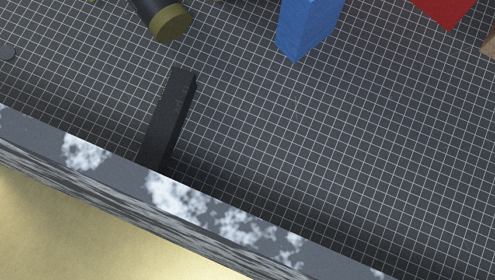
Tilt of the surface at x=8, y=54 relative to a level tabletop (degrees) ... 0 degrees
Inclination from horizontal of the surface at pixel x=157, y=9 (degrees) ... 17 degrees
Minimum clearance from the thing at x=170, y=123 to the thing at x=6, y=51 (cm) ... 18.0 centimetres
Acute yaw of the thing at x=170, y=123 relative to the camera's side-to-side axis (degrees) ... 72 degrees
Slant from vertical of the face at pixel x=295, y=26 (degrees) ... 0 degrees
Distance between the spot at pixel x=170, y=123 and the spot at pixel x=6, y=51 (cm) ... 21.6 centimetres
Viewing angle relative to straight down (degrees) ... 15 degrees
